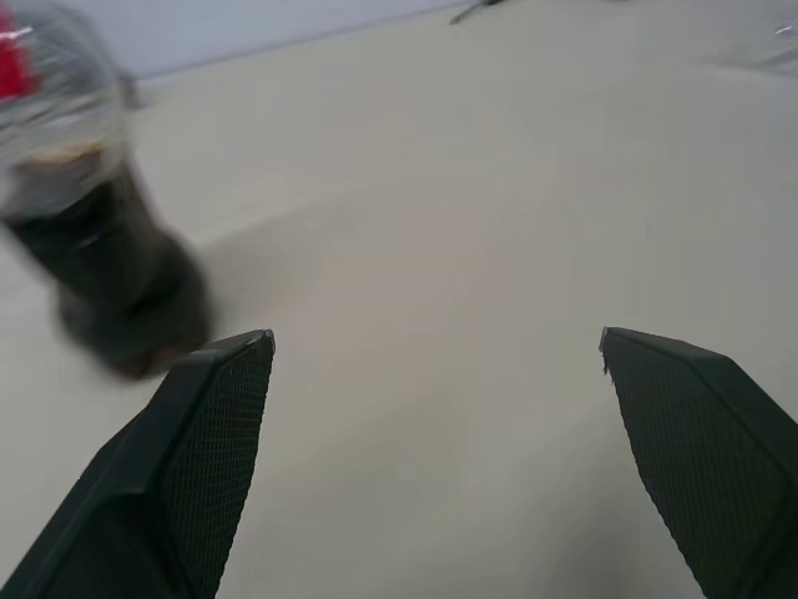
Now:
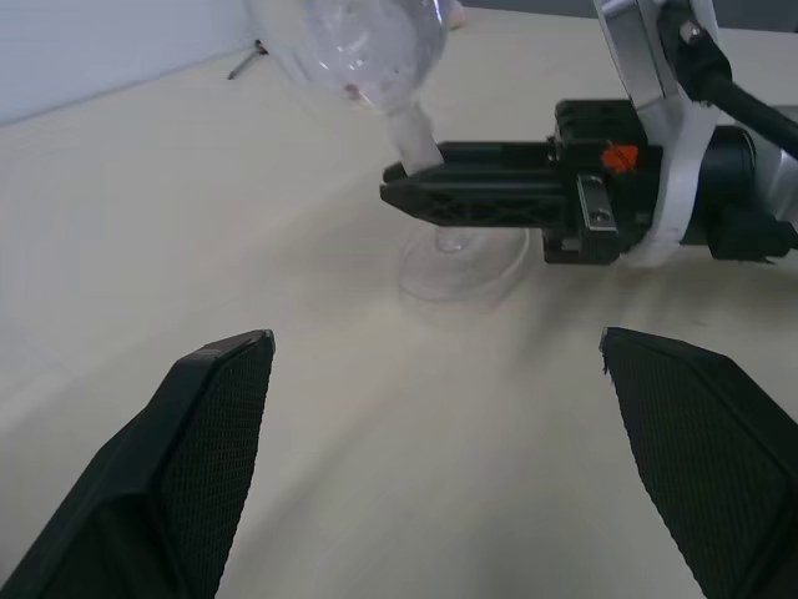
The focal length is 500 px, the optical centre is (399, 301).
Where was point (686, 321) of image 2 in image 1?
out of view
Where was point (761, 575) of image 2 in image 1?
on the gripper
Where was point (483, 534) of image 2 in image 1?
hidden
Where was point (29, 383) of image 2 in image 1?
[248, 222]
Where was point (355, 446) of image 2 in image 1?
[511, 311]
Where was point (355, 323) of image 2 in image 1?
[530, 222]
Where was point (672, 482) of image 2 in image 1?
on the gripper
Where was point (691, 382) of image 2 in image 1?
on the gripper
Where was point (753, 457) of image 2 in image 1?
on the gripper
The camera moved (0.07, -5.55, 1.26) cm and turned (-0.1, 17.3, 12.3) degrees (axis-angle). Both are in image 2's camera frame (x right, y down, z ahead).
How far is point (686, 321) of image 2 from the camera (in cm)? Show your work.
Match in image 1: out of view, so can't triangulate
Depth by eye ≈ 22.6 cm
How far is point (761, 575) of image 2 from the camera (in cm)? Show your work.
Match in image 1: it moves with the camera, so can't triangulate
Depth by eye ≈ 6.0 cm
